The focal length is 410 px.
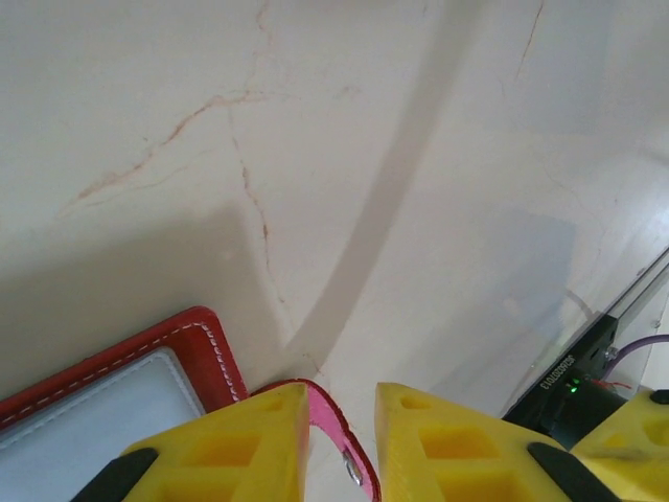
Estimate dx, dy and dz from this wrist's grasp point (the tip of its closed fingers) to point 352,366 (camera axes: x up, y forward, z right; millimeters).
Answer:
(-9, 61, 5)

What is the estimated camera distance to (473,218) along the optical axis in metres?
0.174

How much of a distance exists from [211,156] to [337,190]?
40mm

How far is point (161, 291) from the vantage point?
0.098 meters

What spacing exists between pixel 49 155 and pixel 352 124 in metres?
0.074

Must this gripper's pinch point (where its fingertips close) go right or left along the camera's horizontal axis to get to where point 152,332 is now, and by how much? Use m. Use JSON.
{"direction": "left", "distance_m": 0.044}

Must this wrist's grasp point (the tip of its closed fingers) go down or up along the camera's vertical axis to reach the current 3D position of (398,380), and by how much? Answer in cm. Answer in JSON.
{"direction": "down", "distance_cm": 2.1}

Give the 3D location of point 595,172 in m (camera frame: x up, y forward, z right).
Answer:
(0.046, 0.242, 0.155)

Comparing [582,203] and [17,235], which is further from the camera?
[582,203]

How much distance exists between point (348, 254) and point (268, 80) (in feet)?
0.194

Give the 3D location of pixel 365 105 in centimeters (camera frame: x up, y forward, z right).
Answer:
(4.2, 11.9, 0.9)

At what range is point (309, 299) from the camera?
12.9 cm

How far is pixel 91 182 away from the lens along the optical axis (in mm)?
82

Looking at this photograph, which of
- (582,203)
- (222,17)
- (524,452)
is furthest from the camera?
(582,203)

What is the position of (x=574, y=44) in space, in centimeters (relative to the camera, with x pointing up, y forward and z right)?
(9.2, 18.1, 10.7)

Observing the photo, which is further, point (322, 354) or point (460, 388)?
point (460, 388)

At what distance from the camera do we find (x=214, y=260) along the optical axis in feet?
0.343

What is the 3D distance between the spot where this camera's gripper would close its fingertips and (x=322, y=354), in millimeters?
48

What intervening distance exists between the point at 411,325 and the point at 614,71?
177 millimetres

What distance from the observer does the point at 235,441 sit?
0.071 metres

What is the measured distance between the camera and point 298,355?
0.134 metres

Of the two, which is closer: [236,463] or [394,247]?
[236,463]

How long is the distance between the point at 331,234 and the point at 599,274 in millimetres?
274

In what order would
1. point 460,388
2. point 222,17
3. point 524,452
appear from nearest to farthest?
point 524,452 → point 222,17 → point 460,388

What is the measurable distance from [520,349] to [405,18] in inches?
8.36

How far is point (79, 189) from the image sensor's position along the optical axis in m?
0.081

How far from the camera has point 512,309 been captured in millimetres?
228
